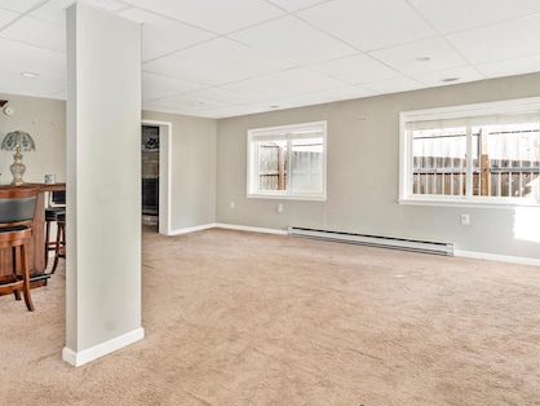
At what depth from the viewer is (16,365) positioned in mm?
2257

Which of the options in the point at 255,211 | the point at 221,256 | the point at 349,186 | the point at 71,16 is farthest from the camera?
the point at 255,211

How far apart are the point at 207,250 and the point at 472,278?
3.35m

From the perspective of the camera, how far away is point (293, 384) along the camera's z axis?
2.28m

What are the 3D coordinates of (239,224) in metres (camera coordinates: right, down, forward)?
(-0.65, 0.42, 7.78)

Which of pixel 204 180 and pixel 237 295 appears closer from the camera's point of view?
pixel 237 295

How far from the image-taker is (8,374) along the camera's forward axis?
7.07 ft

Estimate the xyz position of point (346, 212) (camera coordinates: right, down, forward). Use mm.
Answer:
(1202, 142, 6508)

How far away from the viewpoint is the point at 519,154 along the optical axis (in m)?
5.31

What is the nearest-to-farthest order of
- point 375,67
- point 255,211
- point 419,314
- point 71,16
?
point 71,16 → point 419,314 → point 375,67 → point 255,211

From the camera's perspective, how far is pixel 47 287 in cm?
374

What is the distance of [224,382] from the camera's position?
2.25 meters

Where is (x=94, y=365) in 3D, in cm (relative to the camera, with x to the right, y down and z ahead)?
(-109, 101, 232)

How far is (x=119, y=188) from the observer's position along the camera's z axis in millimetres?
2498

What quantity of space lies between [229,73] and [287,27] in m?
1.42

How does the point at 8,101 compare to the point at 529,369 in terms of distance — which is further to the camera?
the point at 8,101

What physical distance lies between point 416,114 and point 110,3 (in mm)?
4661

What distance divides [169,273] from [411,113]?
4.05 metres

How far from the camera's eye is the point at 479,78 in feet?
16.7

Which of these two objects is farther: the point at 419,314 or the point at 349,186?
the point at 349,186

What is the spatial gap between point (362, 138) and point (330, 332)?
154 inches

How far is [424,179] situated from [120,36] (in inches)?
189

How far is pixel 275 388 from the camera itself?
223cm
